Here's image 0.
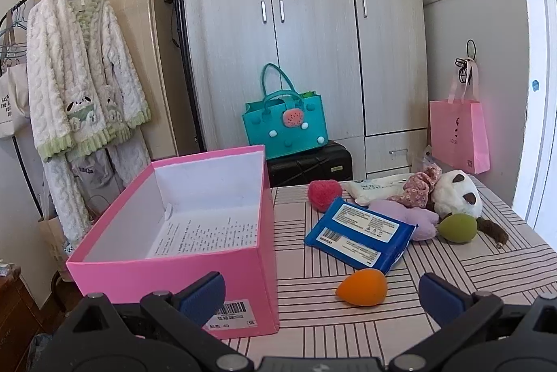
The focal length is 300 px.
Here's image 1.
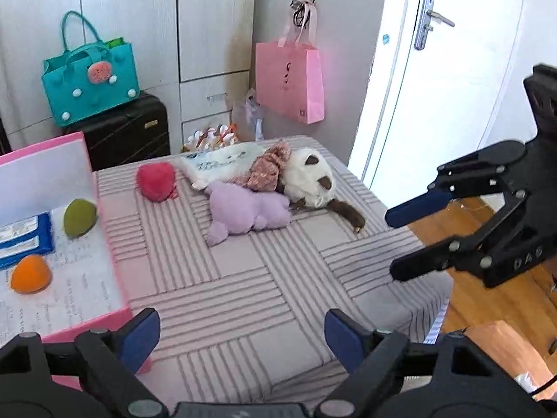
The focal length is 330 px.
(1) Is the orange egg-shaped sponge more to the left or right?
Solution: Left.
